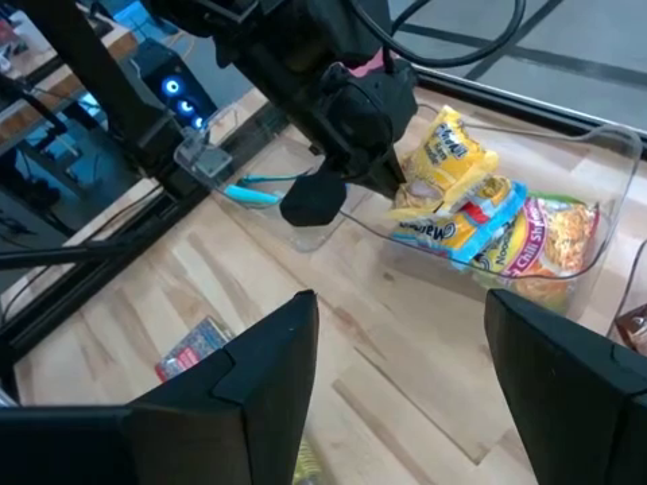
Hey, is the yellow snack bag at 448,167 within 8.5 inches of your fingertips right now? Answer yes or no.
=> No.
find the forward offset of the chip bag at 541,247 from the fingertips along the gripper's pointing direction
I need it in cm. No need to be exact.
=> Approximately 28 centimeters.
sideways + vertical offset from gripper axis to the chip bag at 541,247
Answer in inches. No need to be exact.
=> Shift 6 inches to the right and 4 inches down.
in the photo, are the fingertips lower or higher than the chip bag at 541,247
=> In the photo, the fingertips appear lower than the chip bag at 541,247.
